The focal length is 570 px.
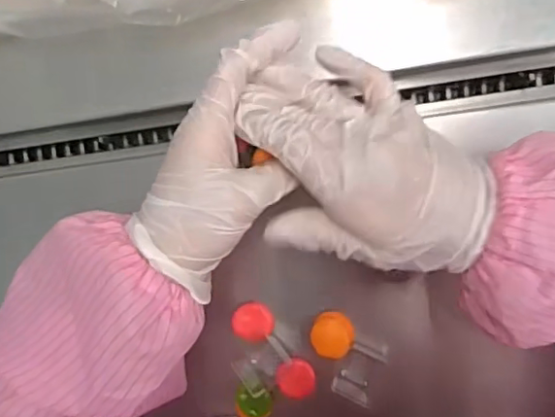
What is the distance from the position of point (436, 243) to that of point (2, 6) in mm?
332

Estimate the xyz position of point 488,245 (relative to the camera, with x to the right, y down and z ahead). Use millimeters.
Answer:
(101, 18, 274)

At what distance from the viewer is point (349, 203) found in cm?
26.7

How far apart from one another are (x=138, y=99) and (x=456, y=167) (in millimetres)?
260

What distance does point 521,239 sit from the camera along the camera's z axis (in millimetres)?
263

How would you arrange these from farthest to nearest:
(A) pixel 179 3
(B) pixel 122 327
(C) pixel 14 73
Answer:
(C) pixel 14 73 > (A) pixel 179 3 > (B) pixel 122 327

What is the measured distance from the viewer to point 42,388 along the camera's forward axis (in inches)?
11.12

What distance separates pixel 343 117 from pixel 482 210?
0.08m

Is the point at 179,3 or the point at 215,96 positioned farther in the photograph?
the point at 179,3

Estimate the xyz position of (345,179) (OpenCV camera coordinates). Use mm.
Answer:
(32, -13, 264)

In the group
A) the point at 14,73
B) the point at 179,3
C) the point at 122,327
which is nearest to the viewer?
the point at 122,327

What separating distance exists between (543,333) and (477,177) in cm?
8.2

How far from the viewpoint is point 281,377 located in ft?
1.34

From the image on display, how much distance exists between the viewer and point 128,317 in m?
0.27

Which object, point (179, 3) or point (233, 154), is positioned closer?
point (233, 154)

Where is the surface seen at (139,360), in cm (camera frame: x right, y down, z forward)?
(-6.6, 7.2, 27.2)

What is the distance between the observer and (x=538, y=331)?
0.908ft

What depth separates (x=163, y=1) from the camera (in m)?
0.36

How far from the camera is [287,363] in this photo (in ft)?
1.33

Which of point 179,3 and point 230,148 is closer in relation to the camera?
point 230,148

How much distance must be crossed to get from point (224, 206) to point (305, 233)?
0.04 m

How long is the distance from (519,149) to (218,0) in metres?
0.21

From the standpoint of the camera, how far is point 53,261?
29.5 cm
